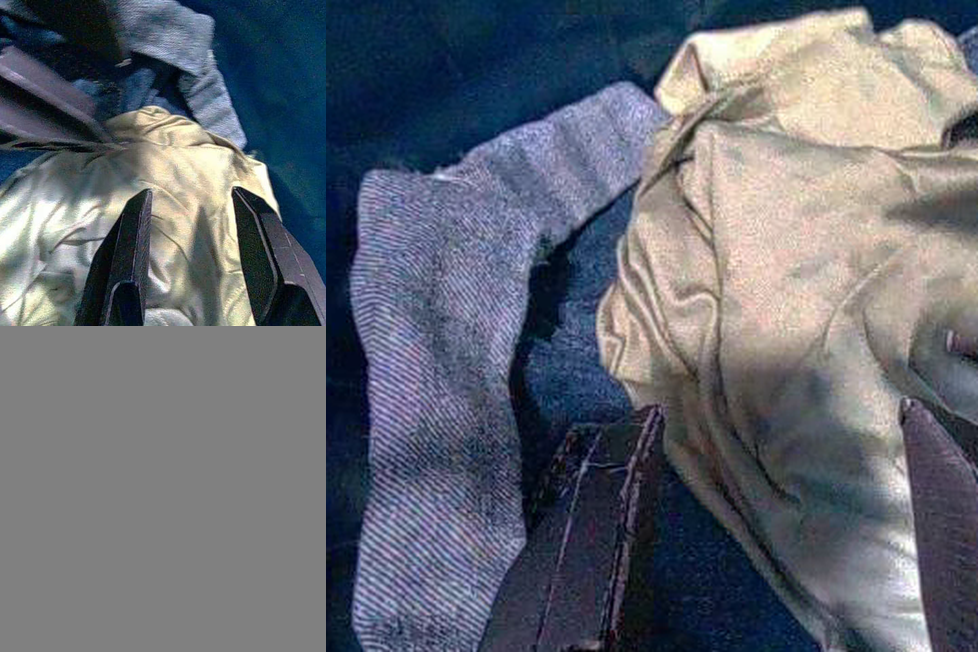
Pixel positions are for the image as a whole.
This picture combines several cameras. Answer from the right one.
Find the distance between the pale green garment at (809, 248) and the camera. Use inches. A rough figure will do. Around 8 in
Check if the point at (618, 431) is closer to camera than the point at (521, 175). Return a boolean. True
Which one is less deep in the scene, the point at (525, 596) or the point at (732, 97)? The point at (525, 596)
How far away does the point at (689, 182) sit from the point where this was shot? Use inches. A rough figure will do. Around 9 in
For this image, is the point at (429, 355) less than 10 in away from the camera? Return a boolean. True
How far away from the viewer does the point at (845, 35) sit? Use inches. A rough figure will do. Around 10 in
